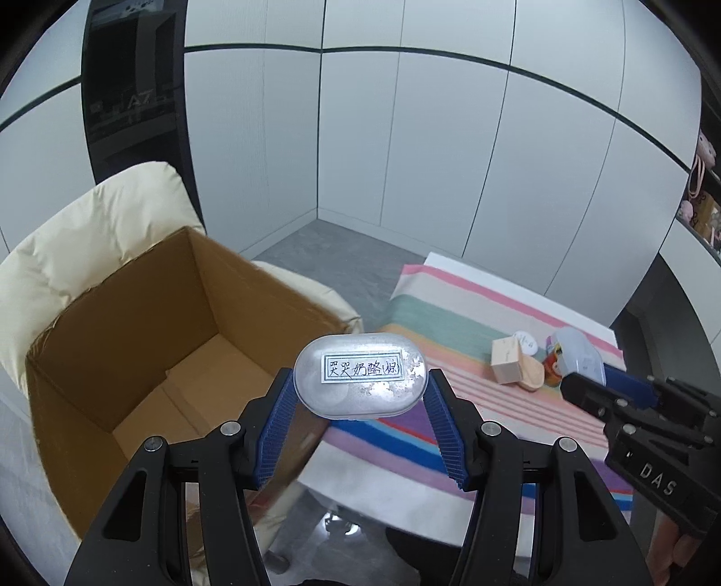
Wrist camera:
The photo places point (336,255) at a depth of 1396 mm.
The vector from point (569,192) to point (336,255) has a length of 1156 mm.
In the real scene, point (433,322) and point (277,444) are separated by 415 mm, point to point.
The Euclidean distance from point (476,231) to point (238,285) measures 1166 mm.
